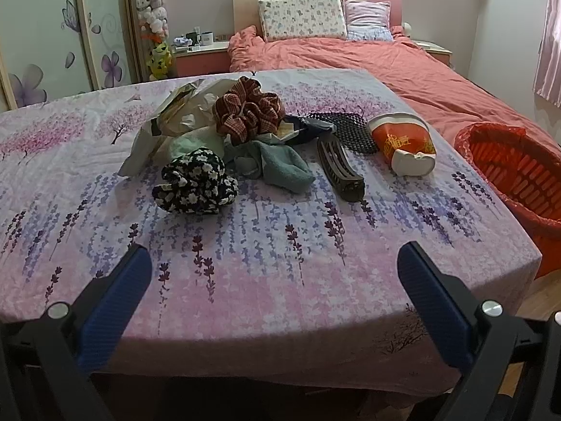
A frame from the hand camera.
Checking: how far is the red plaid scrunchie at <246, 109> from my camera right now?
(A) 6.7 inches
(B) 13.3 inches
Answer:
B
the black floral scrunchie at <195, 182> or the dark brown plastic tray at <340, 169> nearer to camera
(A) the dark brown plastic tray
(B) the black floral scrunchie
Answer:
B
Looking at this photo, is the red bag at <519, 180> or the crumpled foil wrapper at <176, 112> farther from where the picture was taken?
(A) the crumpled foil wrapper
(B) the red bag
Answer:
B
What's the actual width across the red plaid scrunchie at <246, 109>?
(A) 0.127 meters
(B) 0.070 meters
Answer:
B
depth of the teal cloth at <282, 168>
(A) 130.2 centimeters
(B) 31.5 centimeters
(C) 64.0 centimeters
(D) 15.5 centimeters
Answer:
B
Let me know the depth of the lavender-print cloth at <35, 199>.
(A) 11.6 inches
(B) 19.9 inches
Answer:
A
